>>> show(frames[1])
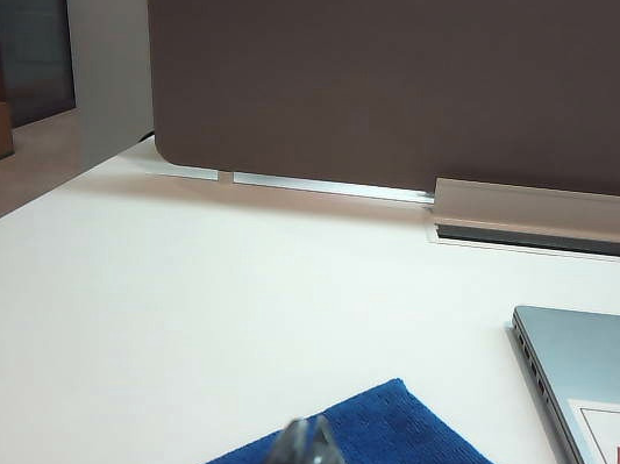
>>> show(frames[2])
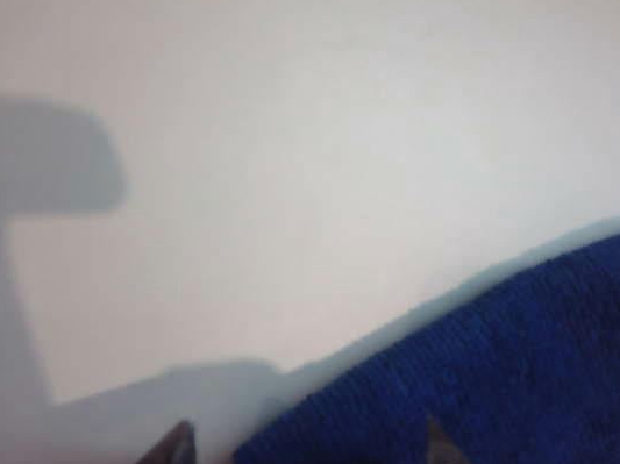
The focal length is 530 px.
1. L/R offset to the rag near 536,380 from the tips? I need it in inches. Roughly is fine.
right 2 in
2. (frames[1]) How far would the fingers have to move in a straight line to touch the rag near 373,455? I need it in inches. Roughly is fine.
roughly 10 in
